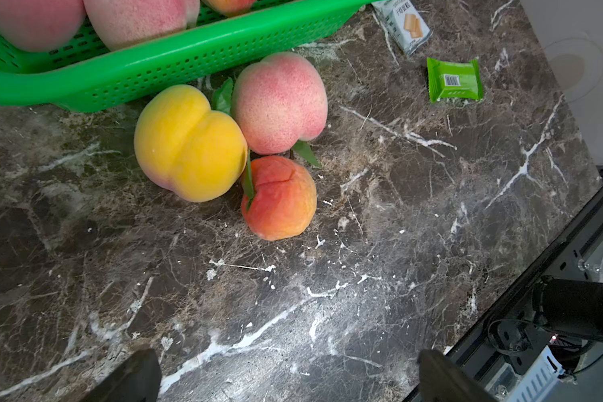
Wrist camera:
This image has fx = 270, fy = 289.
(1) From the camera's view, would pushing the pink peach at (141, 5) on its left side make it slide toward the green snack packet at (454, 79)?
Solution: yes
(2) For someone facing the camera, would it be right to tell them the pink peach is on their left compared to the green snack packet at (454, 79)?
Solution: no
